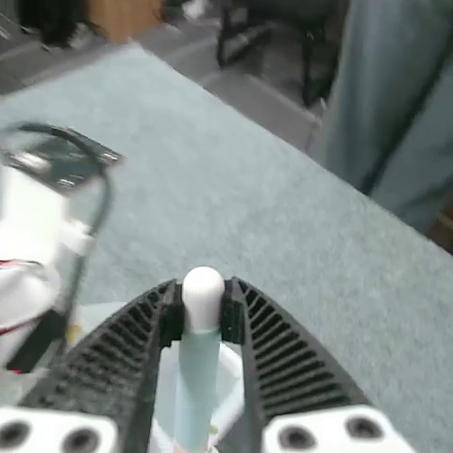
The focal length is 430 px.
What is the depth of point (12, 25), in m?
2.005
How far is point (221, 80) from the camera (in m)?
1.773
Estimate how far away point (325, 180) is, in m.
0.544
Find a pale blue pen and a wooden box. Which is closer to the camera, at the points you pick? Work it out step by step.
Pale blue pen: pixel (195, 368), depth ≈ 13.5 cm
Wooden box: pixel (125, 15), depth ≈ 190.9 cm
Depths: 13.5 < 190.9
Answer: pale blue pen
